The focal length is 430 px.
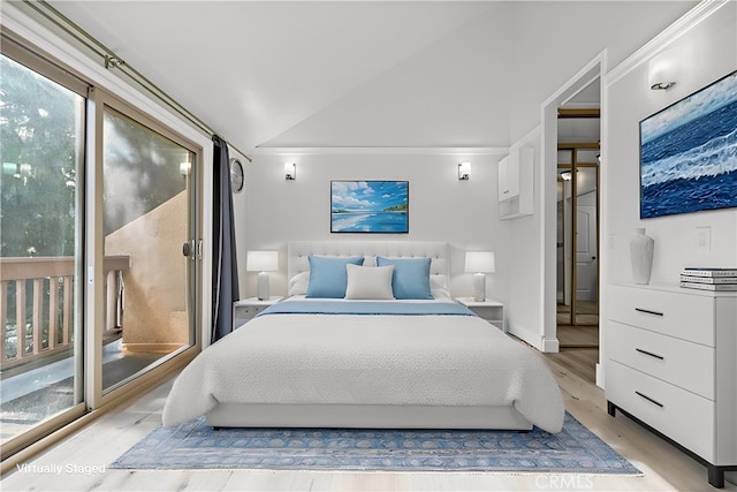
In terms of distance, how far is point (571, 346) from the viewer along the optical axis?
4.48 metres

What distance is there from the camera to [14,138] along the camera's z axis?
2090 millimetres

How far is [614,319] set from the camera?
102 inches

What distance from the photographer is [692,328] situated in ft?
6.38

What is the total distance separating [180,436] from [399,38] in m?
3.97

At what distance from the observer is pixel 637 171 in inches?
111

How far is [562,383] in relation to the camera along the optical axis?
10.8ft

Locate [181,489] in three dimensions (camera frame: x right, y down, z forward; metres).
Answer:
(-0.78, 1.01, 1.80)

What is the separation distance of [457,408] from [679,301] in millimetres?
1193

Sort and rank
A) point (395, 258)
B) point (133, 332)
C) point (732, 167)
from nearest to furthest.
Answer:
point (732, 167), point (133, 332), point (395, 258)

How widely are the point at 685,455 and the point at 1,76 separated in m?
3.74

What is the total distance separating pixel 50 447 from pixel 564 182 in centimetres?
582

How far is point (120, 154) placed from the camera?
3.08 metres

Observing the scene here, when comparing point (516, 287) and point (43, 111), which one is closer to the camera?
point (43, 111)

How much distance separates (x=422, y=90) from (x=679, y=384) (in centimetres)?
402

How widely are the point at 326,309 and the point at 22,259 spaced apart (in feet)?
6.14

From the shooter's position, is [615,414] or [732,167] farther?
[615,414]

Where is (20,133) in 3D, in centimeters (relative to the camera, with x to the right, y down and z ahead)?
(-171, -55, 213)

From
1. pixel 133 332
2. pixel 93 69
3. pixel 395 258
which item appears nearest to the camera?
pixel 93 69

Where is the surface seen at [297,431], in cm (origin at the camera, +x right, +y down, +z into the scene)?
(-39, 102, 238)

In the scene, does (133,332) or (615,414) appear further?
(133,332)

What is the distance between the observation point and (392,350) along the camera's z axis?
237cm

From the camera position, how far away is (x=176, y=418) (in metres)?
2.26
